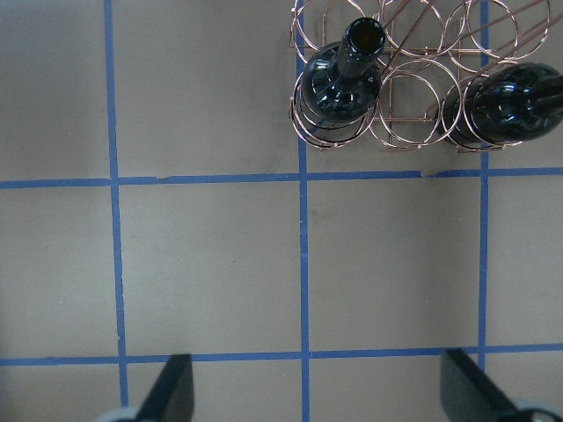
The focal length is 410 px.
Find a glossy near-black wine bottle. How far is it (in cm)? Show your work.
Position in the image: (513, 105)
Edges: (503, 70), (509, 143)
Apparent span = √((509 − 503)² + (143 − 70)²) = 73 px
Real span ≈ 6.8 cm
Distance from the camera = focal length × real span / apparent span = 410 × 6.8 / 73 = 38.2 cm
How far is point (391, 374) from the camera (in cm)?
54.8
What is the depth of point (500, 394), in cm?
11.4
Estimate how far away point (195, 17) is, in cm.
51.3
